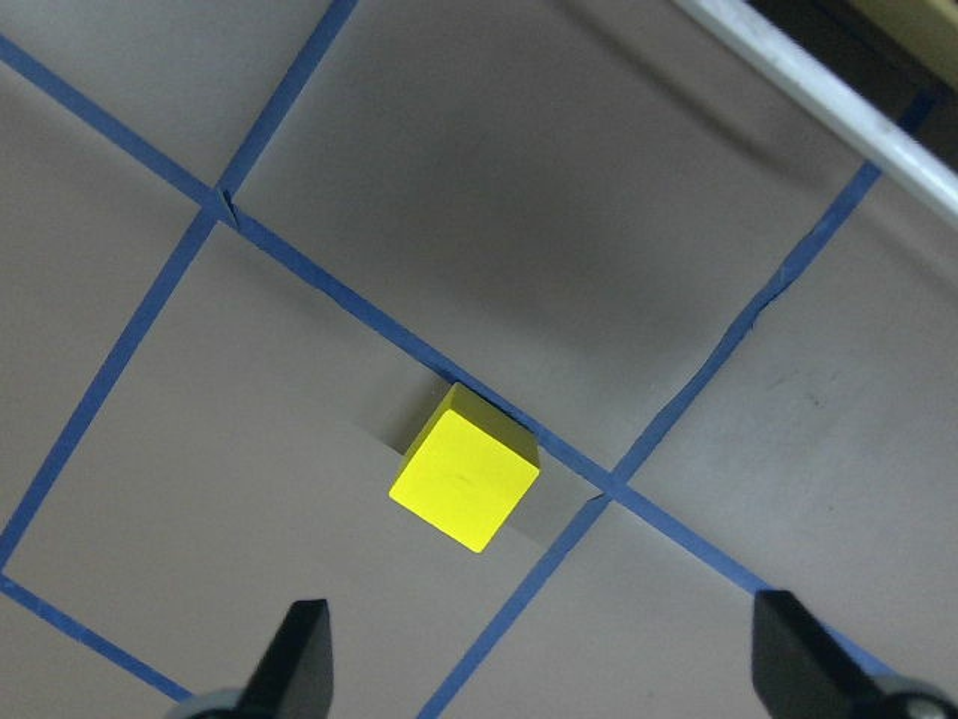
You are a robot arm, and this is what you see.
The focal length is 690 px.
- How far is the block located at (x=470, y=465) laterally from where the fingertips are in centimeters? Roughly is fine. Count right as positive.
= -2
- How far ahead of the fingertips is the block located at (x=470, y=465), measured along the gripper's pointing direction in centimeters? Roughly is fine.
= 14
